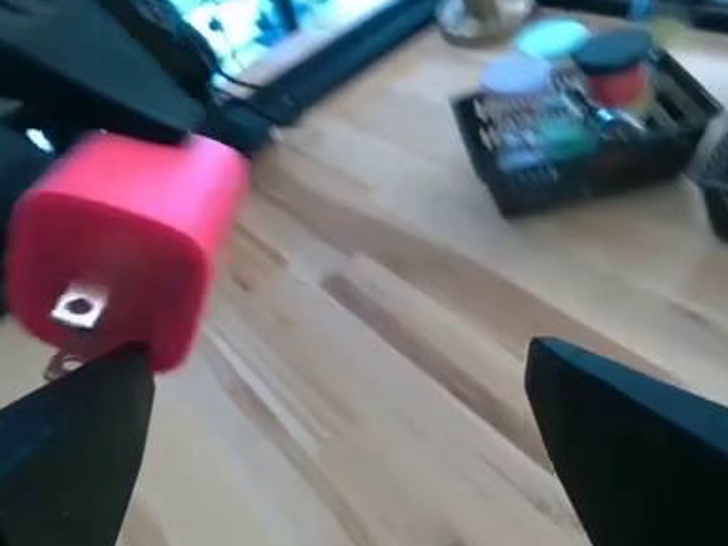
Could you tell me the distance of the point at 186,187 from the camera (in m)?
0.113

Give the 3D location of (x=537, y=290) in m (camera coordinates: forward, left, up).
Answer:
(0.414, -0.112, -0.011)

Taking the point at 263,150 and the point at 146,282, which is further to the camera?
the point at 263,150

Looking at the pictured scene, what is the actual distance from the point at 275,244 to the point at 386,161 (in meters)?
0.128

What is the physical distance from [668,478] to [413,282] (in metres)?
0.369

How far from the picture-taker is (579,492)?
0.318 feet

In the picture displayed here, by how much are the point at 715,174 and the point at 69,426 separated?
404 millimetres

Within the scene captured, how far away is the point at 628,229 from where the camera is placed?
1.408ft

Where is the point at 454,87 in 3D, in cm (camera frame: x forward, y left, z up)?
(60.8, -8.7, 18.2)

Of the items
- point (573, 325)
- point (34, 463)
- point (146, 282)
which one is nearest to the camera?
point (34, 463)

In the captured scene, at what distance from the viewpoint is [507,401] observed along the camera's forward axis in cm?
36.5

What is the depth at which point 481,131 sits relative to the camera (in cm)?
47.8

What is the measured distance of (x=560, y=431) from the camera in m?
0.101

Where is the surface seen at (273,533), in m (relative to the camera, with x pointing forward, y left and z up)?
(0.344, 0.052, -0.147)

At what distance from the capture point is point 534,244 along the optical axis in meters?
0.442

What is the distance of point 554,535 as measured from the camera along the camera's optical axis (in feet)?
1.015

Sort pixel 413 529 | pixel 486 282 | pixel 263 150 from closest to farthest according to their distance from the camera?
pixel 413 529 → pixel 486 282 → pixel 263 150

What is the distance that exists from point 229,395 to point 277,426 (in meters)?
0.047

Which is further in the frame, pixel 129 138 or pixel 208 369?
pixel 208 369

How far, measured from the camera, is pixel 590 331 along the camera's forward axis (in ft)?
1.256

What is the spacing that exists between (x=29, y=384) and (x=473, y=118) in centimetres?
41.8

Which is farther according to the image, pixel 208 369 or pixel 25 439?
pixel 208 369

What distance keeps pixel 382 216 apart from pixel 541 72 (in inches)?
6.43
